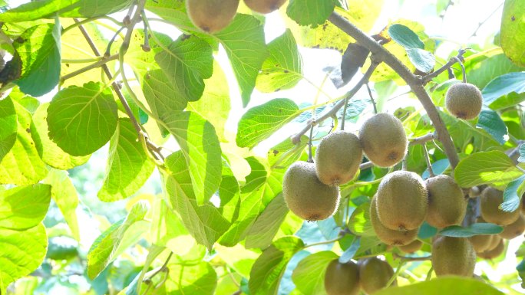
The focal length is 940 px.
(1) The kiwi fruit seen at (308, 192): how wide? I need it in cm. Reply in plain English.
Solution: In reality, the kiwi fruit seen at (308, 192) is 4.4 centimetres wide.
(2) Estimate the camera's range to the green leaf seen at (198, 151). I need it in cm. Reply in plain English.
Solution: The green leaf seen at (198, 151) sits 91.6 centimetres from the camera.
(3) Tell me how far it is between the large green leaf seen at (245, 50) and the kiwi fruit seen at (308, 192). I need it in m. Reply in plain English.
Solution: The estimated distance from the kiwi fruit seen at (308, 192) to the large green leaf seen at (245, 50) is 0.164 metres.
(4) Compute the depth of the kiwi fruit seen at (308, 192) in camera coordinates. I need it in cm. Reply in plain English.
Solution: Along the camera's viewing axis, the kiwi fruit seen at (308, 192) is 98.4 centimetres out.
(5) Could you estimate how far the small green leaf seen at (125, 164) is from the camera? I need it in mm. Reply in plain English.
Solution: Relative to the camera, the small green leaf seen at (125, 164) sits at a depth of 1032 millimetres.
